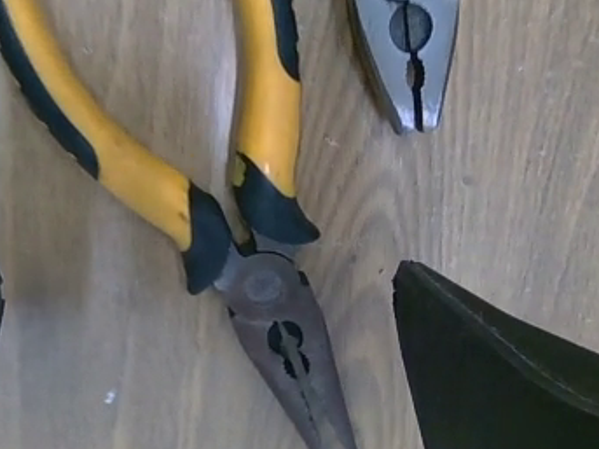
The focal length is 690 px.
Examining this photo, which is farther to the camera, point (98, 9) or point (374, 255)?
point (374, 255)

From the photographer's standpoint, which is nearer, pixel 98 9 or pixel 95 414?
pixel 98 9

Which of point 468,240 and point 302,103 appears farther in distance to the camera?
point 468,240

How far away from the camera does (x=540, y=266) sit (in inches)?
7.72

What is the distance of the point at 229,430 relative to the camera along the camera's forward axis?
0.630ft

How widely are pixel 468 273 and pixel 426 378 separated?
67 millimetres

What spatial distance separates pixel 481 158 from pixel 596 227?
4.1cm

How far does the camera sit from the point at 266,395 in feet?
0.626

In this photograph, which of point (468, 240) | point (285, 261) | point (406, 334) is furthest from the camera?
point (468, 240)

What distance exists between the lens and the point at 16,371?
174mm

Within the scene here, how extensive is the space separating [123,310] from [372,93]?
8.4 centimetres

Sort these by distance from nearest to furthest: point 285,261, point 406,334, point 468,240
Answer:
1. point 406,334
2. point 285,261
3. point 468,240

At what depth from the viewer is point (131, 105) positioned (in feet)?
0.524

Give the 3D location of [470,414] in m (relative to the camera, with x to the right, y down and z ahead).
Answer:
(0.026, 0.029, 0.108)

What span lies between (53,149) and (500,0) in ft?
0.377

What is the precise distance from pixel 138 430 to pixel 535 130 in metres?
0.132

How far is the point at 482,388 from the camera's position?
4.06 inches

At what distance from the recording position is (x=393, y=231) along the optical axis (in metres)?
0.184

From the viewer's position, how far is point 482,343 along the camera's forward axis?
102 millimetres

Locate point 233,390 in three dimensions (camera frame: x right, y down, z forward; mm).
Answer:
(-18, 45, 188)

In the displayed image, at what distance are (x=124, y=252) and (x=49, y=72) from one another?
0.051 meters

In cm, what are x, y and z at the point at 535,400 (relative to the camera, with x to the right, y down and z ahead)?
(2.8, 2.1, 8.7)

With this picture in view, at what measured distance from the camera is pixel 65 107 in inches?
5.62
